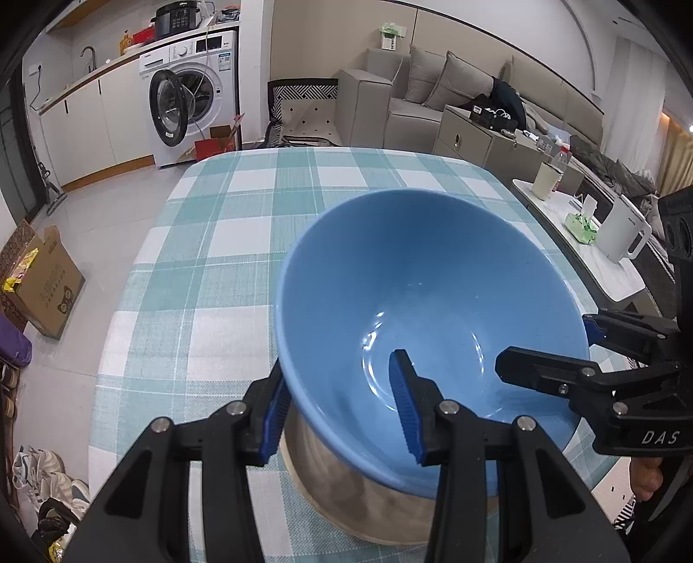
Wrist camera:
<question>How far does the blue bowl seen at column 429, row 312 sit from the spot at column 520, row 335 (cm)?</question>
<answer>approx. 6.9 cm</answer>
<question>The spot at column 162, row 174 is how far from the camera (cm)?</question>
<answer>approx. 129.2 cm</answer>
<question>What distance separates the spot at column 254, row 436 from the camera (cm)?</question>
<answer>approx. 6.8 cm</answer>
